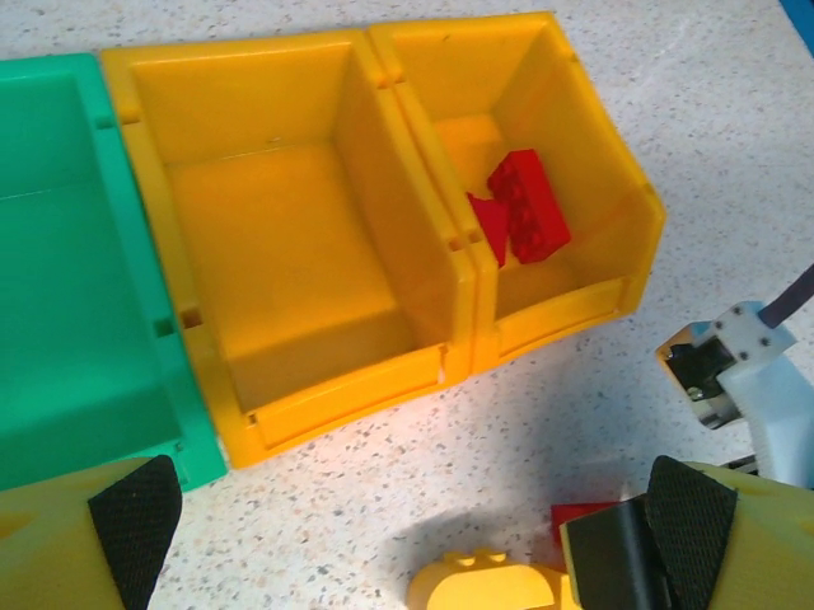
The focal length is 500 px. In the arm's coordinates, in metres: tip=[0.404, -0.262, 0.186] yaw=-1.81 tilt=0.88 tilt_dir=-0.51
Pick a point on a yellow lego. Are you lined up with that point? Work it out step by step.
Yellow lego: at (490, 587)
Spot straight below the gripper: (313, 489)
Offset right in the image ≈ 0.079 m
Offset up in the image ≈ -0.042 m
Image right, in the arm's axes = (cos(yaw), sin(yaw)) = (cos(-1.81), sin(-1.81)) = (-0.237, -0.972)
Image up, in the arm's axes = (-sin(yaw), cos(yaw)) = (0.972, -0.237)
Move = offset right · image right + offset up · image up = 0.079 · (-0.237, -0.972) + (-0.042) · (0.972, -0.237) = (-0.060, -0.067) m
New position = tip + move = (0.404, -0.262) + (-0.060, -0.067) = (0.344, -0.329) m
Length of the move = √((-0.060)² + (-0.067)²) = 0.090 m
Lined up (within 0.02 m)? 0.090 ≥ 0.02, so no
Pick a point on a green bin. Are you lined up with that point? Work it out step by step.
Green bin: at (64, 318)
Spot straight below the gripper: (313, 489)
Offset right in the image ≈ -0.126 m
Offset up in the image ≈ 0.076 m
Image right, in the arm's axes = (cos(yaw), sin(yaw)) = (cos(-1.81), sin(-1.81)) = (-0.237, -0.972)
Image up, in the arm's axes = (-sin(yaw), cos(yaw)) = (0.972, -0.237)
Move = offset right · image right + offset up · image up = -0.126 · (-0.237, -0.972) + 0.076 · (0.972, -0.237) = (0.104, 0.104) m
New position = tip + move = (0.404, -0.262) + (0.104, 0.104) = (0.508, -0.158) m
Length of the move = √(0.104² + 0.104²) = 0.147 m
Lined up (within 0.02 m)? 0.147 ≥ 0.02, so no
